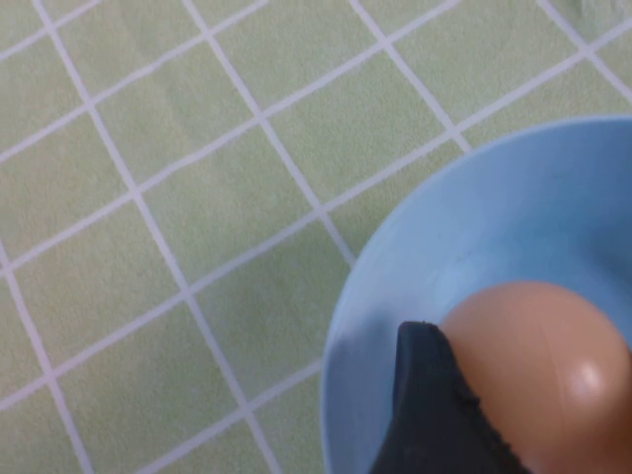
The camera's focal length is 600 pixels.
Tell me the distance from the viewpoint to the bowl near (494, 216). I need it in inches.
I'd estimate 7 in.
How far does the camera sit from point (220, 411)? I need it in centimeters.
That's 19 cm.
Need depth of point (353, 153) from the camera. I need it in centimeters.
Approximately 21 cm.
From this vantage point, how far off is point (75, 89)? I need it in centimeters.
Estimated at 25 cm.
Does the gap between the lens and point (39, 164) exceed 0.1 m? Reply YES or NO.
YES
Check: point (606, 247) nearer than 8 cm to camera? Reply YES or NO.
NO
